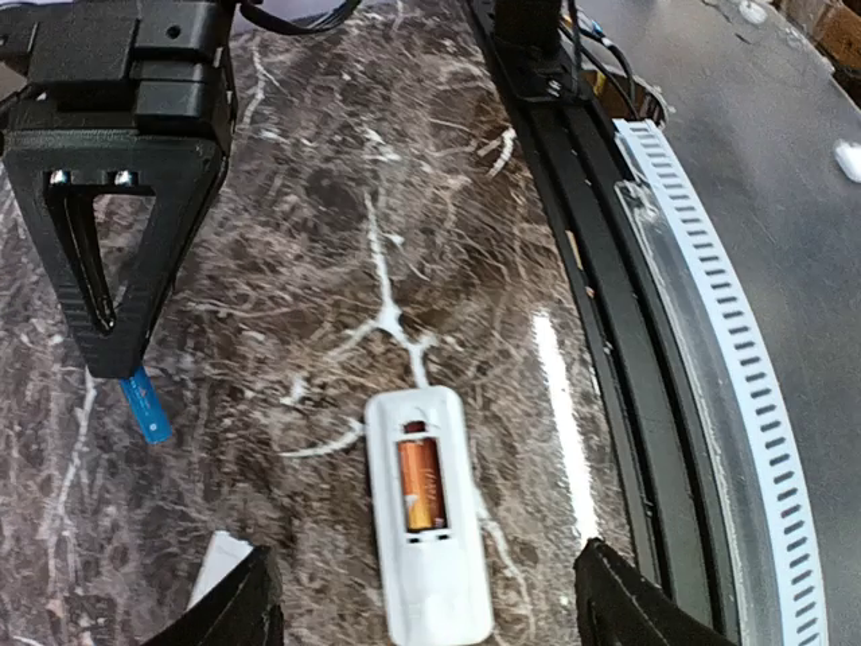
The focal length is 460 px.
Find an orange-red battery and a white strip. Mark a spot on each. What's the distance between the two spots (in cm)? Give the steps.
Orange-red battery: pixel (420, 458), depth ≈ 21.8 cm
White strip: pixel (758, 396), depth ≈ 22.9 cm
Offset in the image plane ≈ 20.9 cm
Depth offset = 22.9 − 21.8 = 1.1 cm
Total distance = √(offset in the image plane² + depth offset²) = √(20.9² + 1.1²) = 20.9 cm
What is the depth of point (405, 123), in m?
0.345
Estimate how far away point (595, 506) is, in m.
0.217
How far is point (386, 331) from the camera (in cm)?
26.8
